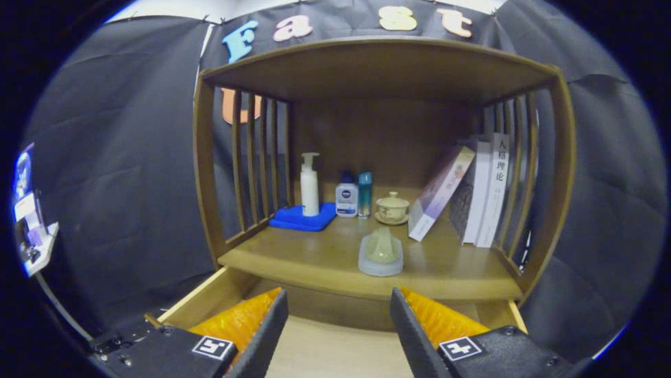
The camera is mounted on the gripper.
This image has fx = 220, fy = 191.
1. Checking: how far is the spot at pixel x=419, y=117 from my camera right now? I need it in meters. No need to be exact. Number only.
0.53
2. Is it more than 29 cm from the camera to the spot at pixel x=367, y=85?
Yes
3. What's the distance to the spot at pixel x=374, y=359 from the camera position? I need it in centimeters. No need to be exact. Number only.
24
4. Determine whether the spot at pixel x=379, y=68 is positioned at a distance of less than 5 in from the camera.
No
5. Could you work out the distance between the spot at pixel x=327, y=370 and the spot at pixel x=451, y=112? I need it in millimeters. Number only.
678
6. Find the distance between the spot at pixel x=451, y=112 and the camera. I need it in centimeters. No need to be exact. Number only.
50
